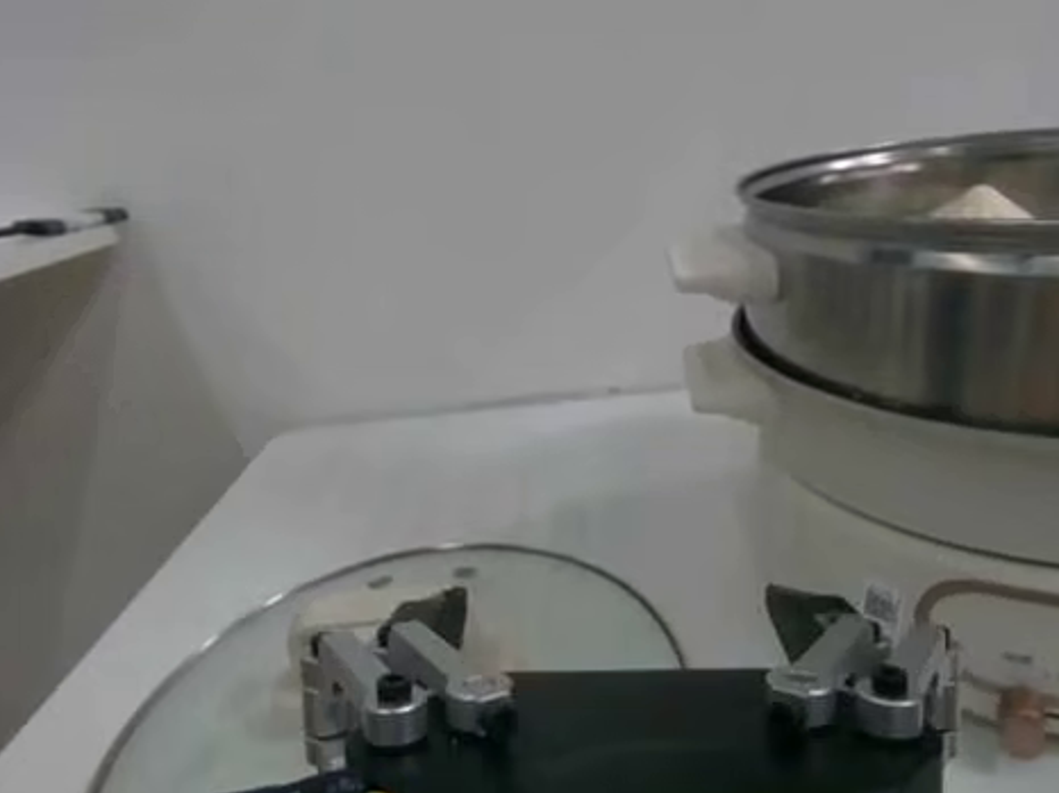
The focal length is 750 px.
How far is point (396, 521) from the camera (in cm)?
54.9
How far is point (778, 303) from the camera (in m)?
0.335
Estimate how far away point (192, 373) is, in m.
0.713
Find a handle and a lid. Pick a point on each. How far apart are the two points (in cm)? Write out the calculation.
Handle: pixel (721, 264), depth ≈ 33.9 cm
Lid: pixel (212, 739), depth ≈ 36.9 cm
Offset across the image ≈ 33.5 cm
Depth offset = 36.9 − 33.9 = 3.0 cm
Total distance = √(offset across the image² + depth offset²) = √(33.5² + 3.0²) = 33.6 cm
